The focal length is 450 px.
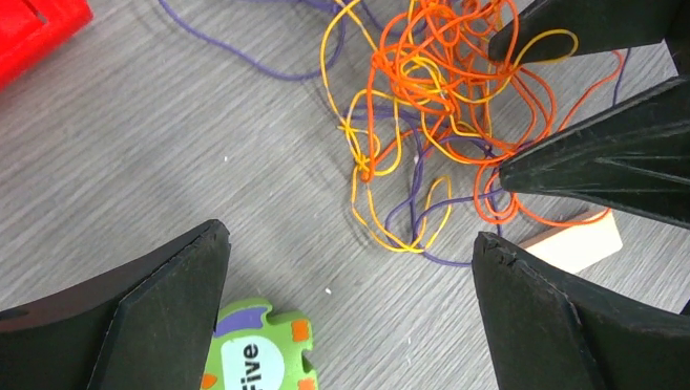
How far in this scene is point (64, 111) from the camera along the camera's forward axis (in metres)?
0.191

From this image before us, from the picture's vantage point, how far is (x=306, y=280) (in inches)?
8.52

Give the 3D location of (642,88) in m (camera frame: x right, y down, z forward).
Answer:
(0.194, -0.070, 0.287)

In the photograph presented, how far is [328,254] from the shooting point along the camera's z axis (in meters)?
0.220

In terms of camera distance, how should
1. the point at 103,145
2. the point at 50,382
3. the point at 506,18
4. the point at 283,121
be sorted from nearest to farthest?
the point at 50,382, the point at 103,145, the point at 283,121, the point at 506,18

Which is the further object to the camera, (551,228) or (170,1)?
(551,228)

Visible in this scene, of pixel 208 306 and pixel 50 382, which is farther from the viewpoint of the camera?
pixel 208 306

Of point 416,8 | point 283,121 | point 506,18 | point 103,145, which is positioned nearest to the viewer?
point 103,145

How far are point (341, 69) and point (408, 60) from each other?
33 millimetres

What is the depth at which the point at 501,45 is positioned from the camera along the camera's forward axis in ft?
0.676

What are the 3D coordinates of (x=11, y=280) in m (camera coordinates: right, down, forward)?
(-0.132, 0.034, 0.182)

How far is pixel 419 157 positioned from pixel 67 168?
16.1 cm

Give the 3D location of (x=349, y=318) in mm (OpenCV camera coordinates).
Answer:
(2, 60, 221)

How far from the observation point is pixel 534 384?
9.7 cm

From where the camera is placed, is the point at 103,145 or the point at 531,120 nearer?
the point at 103,145

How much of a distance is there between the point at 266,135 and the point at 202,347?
0.372ft

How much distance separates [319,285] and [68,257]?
107 mm

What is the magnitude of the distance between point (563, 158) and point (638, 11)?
86 mm

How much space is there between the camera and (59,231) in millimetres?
188

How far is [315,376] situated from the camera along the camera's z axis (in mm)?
197

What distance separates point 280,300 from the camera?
21.3 centimetres

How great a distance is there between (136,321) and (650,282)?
0.302 meters

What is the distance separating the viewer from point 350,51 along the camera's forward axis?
0.754ft
